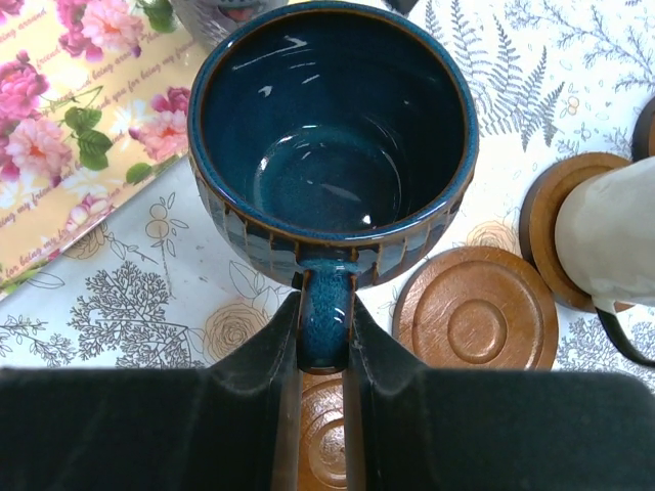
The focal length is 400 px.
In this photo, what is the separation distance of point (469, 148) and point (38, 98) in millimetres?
234

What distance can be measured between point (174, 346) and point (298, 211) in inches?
5.10

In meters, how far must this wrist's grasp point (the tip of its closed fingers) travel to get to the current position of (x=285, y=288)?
0.10

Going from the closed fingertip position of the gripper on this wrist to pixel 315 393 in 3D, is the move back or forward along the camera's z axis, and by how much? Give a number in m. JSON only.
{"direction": "forward", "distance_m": 0.083}

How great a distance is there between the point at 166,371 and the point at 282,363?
0.162 ft

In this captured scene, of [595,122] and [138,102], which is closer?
[138,102]

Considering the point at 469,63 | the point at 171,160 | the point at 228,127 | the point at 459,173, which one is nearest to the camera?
the point at 459,173

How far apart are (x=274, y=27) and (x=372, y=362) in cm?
9.6

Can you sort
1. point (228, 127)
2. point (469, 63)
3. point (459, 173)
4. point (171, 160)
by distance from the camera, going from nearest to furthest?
point (459, 173) → point (228, 127) → point (171, 160) → point (469, 63)

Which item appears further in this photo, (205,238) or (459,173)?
(205,238)

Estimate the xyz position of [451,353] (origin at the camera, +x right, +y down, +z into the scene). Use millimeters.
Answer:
(77, 64, 248)

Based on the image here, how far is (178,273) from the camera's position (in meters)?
0.23

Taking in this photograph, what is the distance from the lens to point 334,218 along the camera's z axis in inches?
6.02

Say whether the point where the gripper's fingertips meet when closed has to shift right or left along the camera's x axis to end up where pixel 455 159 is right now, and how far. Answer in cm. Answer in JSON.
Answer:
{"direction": "right", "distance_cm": 3.7}

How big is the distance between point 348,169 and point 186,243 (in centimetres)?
12.2

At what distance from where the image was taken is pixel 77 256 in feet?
0.73

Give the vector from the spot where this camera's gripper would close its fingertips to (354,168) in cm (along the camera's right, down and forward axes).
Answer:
(1.2, -5.1, 0.7)

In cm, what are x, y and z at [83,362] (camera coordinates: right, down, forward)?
(-13.7, 6.3, 22.3)

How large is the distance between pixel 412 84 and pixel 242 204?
6.8cm

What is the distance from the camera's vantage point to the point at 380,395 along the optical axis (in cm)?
4.2

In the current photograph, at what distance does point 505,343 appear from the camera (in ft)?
0.83

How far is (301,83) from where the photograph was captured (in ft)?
0.45

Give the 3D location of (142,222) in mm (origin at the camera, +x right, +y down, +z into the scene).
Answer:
(-106, -16, 230)

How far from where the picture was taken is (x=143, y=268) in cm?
22.9

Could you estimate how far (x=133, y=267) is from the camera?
0.23m

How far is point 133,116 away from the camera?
228mm
